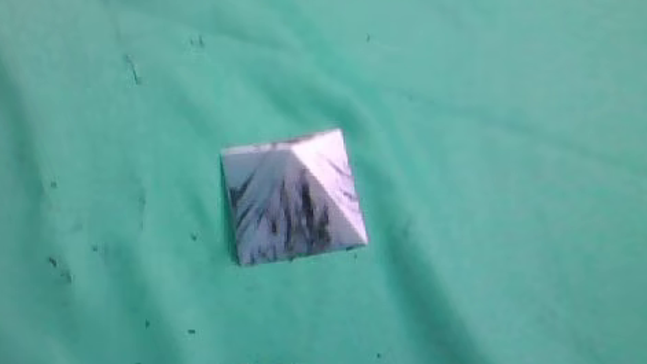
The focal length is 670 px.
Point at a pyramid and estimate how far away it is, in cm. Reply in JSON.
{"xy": [293, 201], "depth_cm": 32.0}
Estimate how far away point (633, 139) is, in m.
0.32
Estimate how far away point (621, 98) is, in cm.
32.9
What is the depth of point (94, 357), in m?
0.30
